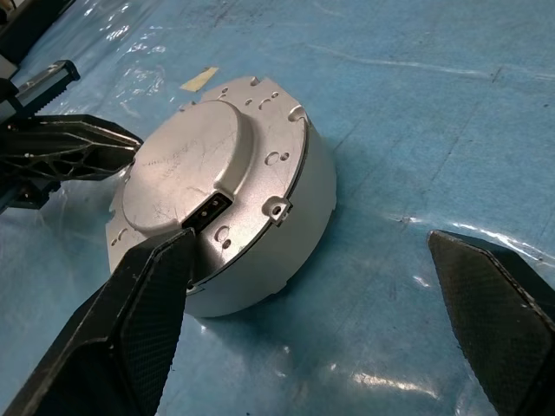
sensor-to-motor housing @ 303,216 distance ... 4.0 inches
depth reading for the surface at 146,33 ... 15.1 inches
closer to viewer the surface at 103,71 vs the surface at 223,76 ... the surface at 223,76
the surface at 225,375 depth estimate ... 4.5 inches
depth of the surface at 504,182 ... 4.2 inches
